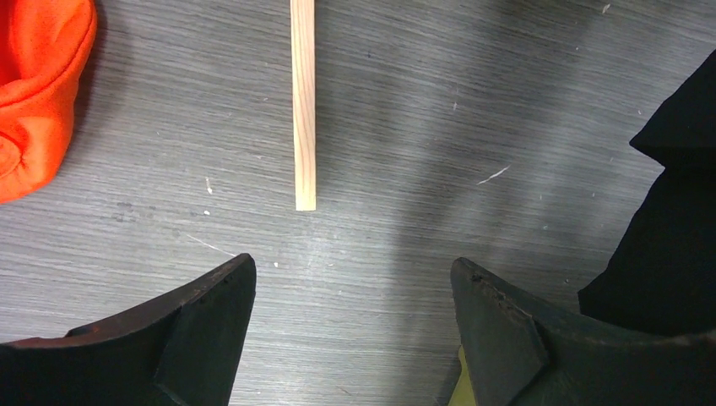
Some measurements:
Q: Looking at this photo, what's the depth of the spot at pixel <215, 108>? Answer in mm.
A: 211 millimeters
Q: checking depth order, the spot at pixel <539, 217> or the spot at pixel <431, 96> nearer the camera?
A: the spot at pixel <431, 96>
Q: If you measured from the camera, would the spot at pixel <561, 388> or the spot at pixel <249, 43> be closer?
A: the spot at pixel <561, 388>
